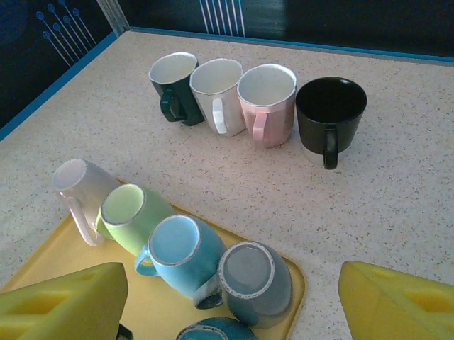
Q: Please identify whether the green mug at (133, 209) or the tray at (157, 312) is closer to the gripper's fingertips.
A: green mug
Q: gripper close to the black mug at (331, 103): should it move right or left to line up?
A: right
